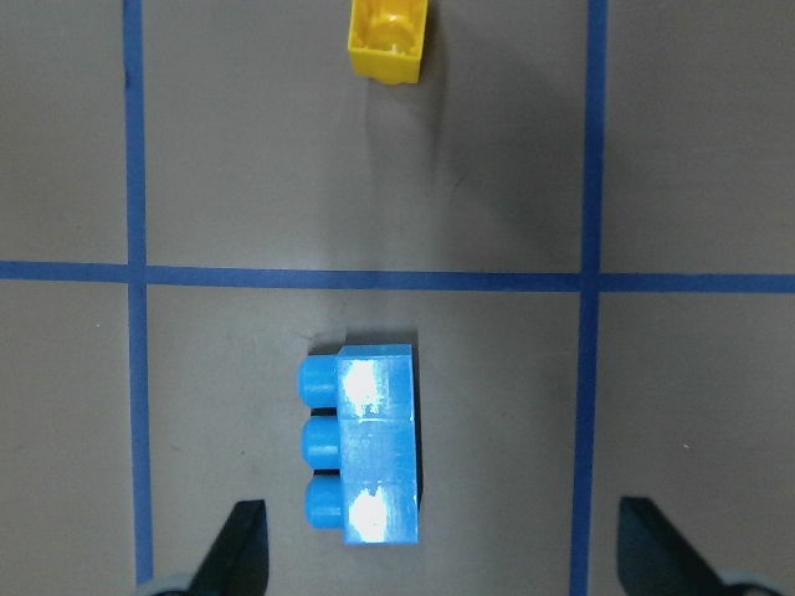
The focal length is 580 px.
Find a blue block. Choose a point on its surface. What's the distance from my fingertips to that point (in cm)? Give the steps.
Where the fingertips would meet: at (445, 506), depth ~ 16.0 cm
Blue block: at (369, 455), depth ~ 27.8 cm
Ahead = object depth - fingertip depth = 27.8 - 16.0 = 11.8 cm
Right of the fingertips ~ -2.8 cm
Down from the fingertips ~ 1.7 cm
Straight-line distance = sqrt(ahead**2 + right**2 + down**2) = sqrt(11.8**2 + (-2.8)**2 + 1.7**2) = 12.2 cm
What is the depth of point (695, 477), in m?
0.312
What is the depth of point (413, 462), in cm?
27.9
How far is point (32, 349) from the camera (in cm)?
30.9
